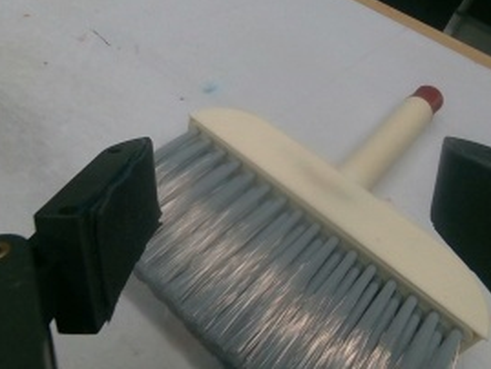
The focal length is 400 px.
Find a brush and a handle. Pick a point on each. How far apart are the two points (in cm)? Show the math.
Brush: pixel (305, 282), depth ≈ 15.0 cm
Handle: pixel (371, 159), depth ≈ 23.0 cm
Gap in the image plane ≈ 6.4 cm
Depth gap = 23.0 - 15.0 = 8.0 cm
Total distance = √(gap in the image plane² + depth gap²) = √(6.4² + 8.0²) = 10.2 cm
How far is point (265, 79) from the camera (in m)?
0.29
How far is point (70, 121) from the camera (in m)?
0.21
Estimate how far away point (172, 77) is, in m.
0.26
